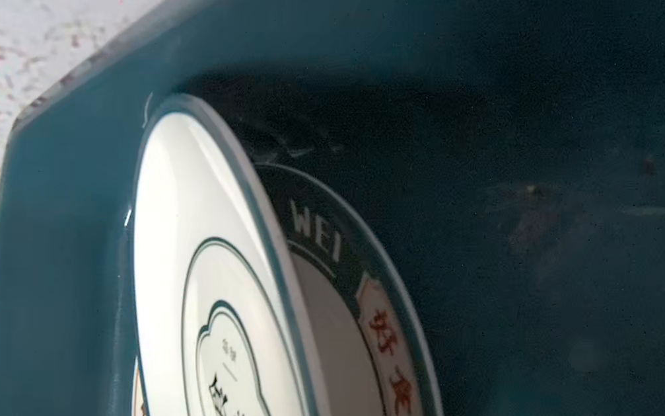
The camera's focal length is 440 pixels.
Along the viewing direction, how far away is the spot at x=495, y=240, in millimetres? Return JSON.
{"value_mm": 117}
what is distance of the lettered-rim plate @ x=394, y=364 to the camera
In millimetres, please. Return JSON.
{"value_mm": 111}
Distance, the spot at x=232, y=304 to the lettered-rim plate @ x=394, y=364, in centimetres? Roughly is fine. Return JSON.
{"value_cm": 6}
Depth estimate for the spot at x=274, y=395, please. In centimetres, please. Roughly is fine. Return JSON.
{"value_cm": 12}
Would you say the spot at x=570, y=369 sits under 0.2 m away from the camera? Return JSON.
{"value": true}
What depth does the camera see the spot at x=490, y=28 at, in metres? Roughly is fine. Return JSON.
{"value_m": 0.08}
